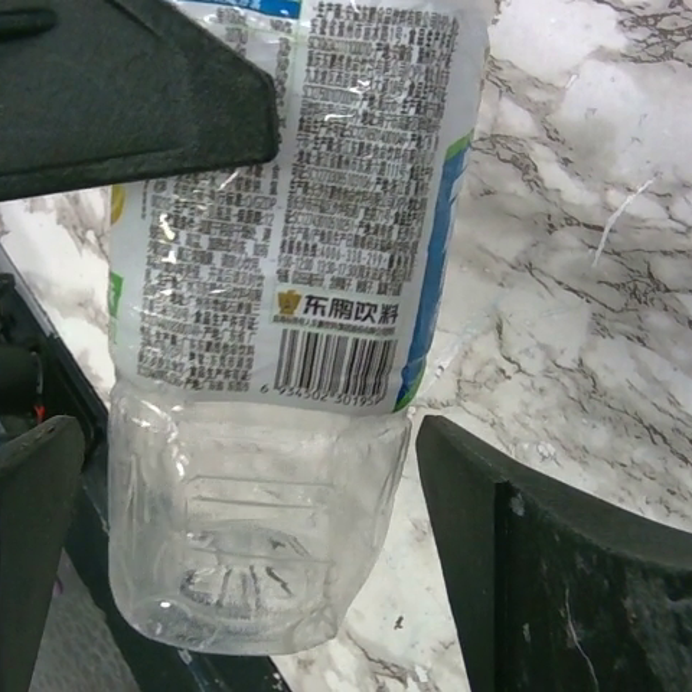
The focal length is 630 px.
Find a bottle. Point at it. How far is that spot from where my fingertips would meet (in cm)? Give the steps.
Where the fingertips would meet: at (245, 427), depth: about 14.9 cm
Bottle: at (276, 281), depth: about 10.5 cm
Ahead = object depth - fingertip depth = 10.5 - 14.9 = -4.4 cm
Right of the fingertips: about 0.7 cm
Down from the fingertips: about -3.0 cm
Distance = sqrt(ahead^2 + right^2 + down^2) = sqrt((-4.4)^2 + 0.7^2 + (-3.0)^2) = 5.4 cm
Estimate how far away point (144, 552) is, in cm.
13.3
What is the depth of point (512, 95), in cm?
28.5
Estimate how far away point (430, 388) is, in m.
0.313
